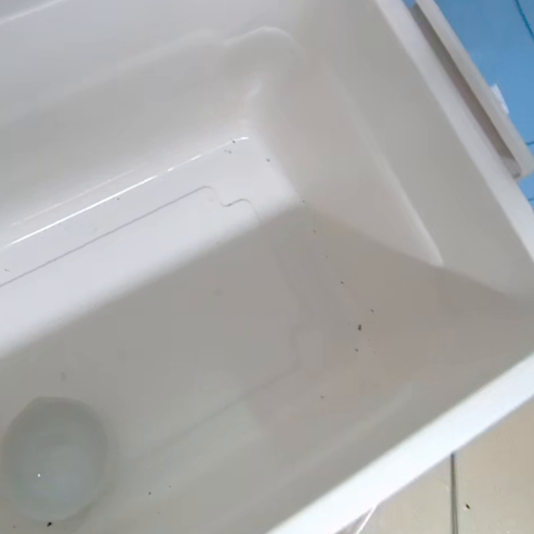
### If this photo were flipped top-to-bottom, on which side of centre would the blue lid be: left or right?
right

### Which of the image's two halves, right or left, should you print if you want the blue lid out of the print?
left

